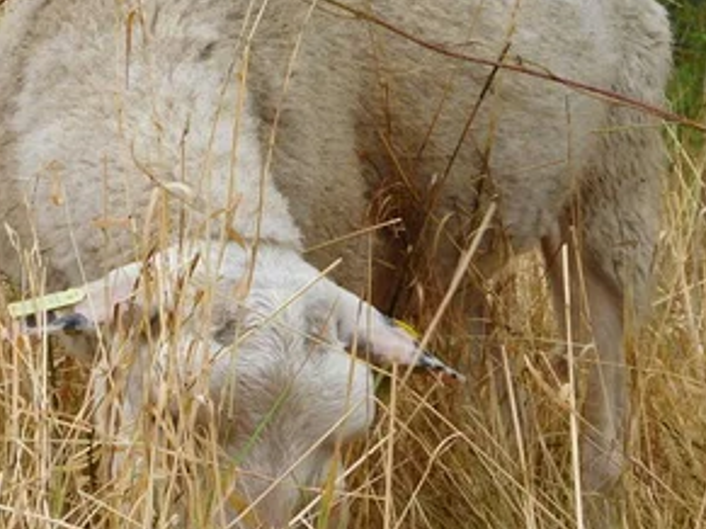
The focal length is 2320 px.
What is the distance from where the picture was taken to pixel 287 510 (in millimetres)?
3254

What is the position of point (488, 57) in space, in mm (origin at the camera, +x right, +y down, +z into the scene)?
(258, -394, 4409)

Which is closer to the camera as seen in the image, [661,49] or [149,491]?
[149,491]

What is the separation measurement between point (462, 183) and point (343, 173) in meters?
0.35

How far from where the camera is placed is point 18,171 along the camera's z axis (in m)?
3.86

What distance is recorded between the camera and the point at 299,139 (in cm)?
397

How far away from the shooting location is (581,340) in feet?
15.9

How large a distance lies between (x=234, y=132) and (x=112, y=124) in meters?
0.36

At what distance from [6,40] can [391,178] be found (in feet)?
2.45

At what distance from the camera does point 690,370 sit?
457cm

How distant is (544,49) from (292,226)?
1.11 meters

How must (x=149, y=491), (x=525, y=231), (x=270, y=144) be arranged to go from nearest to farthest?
(x=149, y=491)
(x=270, y=144)
(x=525, y=231)

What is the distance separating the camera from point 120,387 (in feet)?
10.3

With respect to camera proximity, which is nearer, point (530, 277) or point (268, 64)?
point (268, 64)

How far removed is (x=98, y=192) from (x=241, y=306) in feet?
1.69

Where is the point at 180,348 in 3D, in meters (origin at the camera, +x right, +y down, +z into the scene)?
(-0.23, 0.11, 3.12)

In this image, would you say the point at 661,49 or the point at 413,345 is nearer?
the point at 413,345

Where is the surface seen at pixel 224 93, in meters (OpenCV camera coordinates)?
(-0.20, -0.27, 3.66)

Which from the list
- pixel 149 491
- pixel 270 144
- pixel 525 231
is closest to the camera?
pixel 149 491

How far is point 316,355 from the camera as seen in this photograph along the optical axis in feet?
10.8

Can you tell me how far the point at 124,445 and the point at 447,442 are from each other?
76cm

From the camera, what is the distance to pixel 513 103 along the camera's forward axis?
444cm

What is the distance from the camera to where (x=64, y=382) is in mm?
3978
